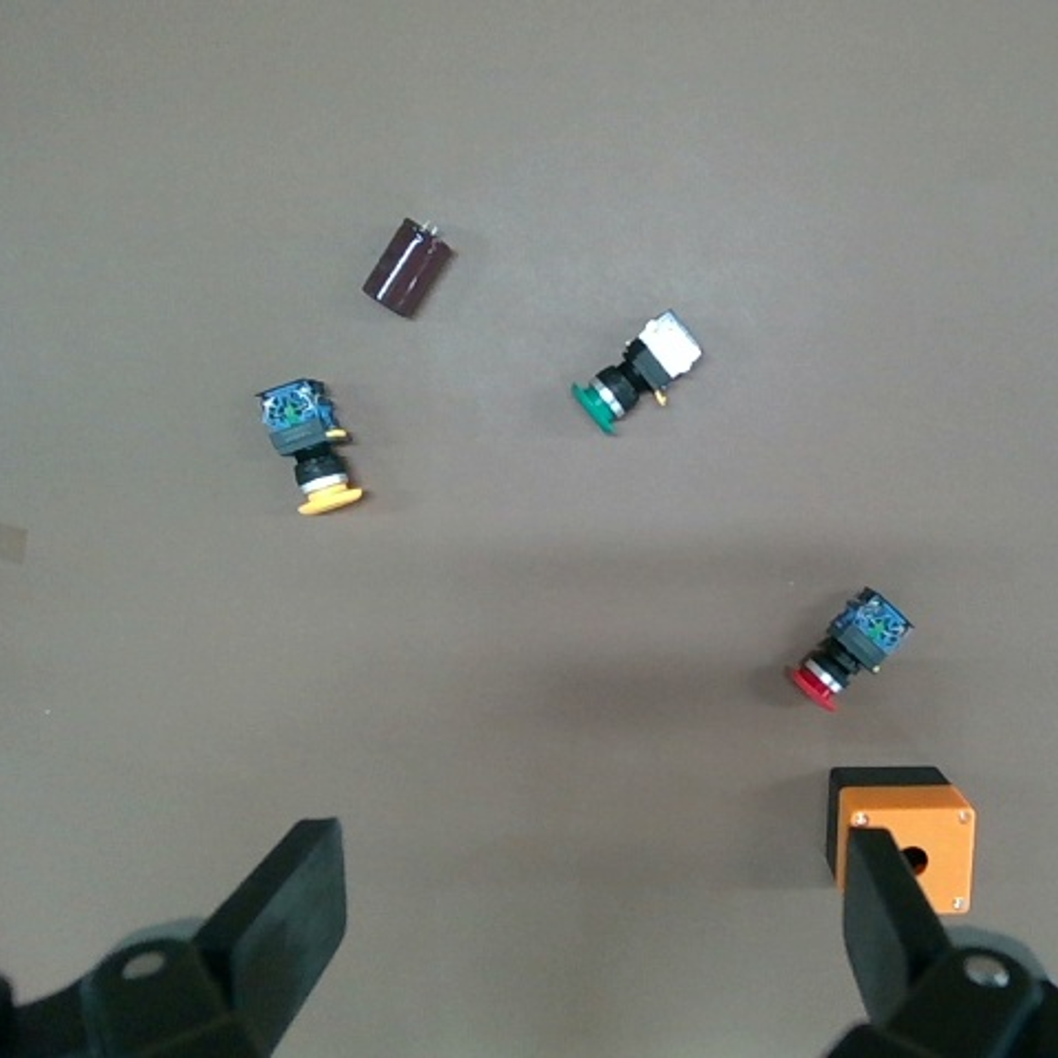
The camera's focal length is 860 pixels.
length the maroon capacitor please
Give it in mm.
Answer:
55
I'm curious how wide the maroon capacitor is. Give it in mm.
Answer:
32
